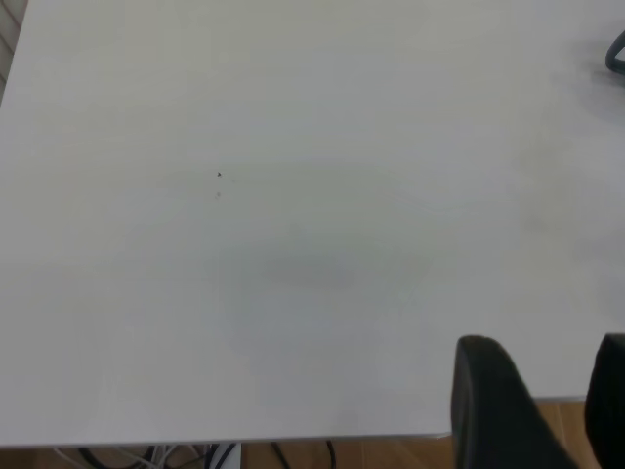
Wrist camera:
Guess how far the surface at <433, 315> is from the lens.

Roughly 19.4 in.

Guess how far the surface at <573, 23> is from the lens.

Roughly 24.8 in.

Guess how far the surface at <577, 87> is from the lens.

Roughly 23.4 in.

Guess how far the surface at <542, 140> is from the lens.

Roughly 22.3 in.

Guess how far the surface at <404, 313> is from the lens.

Roughly 19.4 in.

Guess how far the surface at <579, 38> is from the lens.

Roughly 24.5 in.

